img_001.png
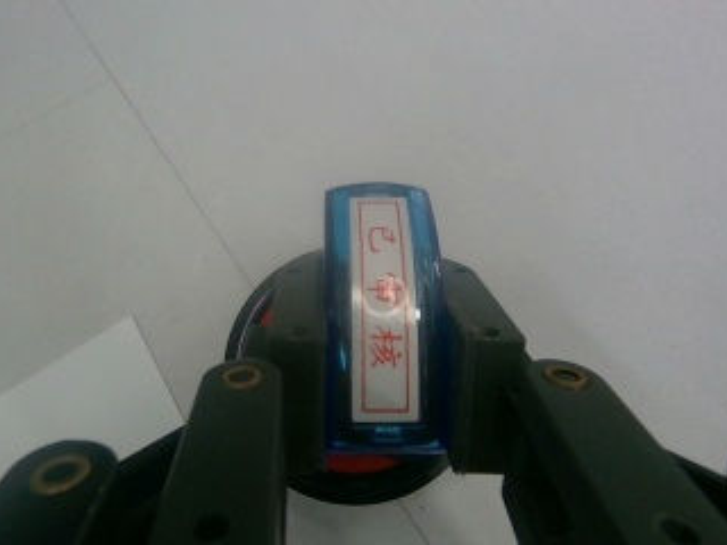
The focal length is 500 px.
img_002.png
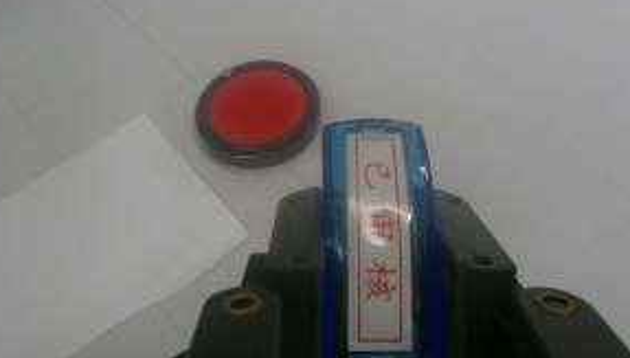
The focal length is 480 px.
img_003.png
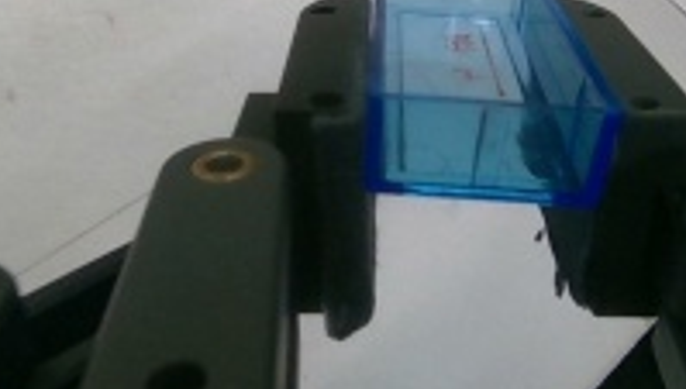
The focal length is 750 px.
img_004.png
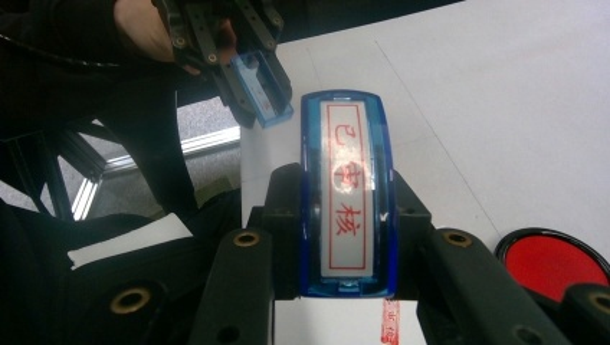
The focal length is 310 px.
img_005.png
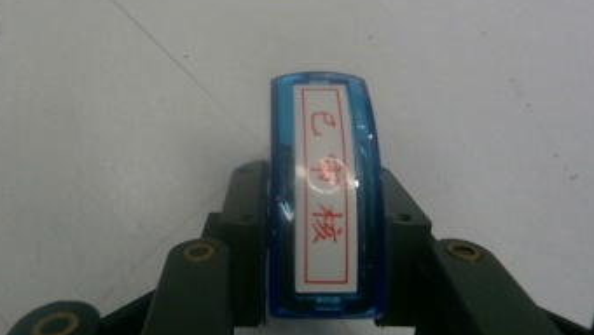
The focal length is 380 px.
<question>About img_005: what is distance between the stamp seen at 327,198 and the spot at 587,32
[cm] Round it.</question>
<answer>Looks like 15 centimeters.</answer>
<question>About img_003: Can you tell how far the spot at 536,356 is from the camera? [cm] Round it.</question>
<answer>Depth: 19 centimeters.</answer>
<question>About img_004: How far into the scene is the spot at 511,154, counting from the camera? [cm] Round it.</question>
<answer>Its depth is about 28 centimeters.</answer>
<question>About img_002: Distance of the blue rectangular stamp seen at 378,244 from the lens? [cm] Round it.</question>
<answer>Depth: 8 centimeters.</answer>
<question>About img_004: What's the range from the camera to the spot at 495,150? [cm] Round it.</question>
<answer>The spot at 495,150 sits about 28 centimeters away.</answer>
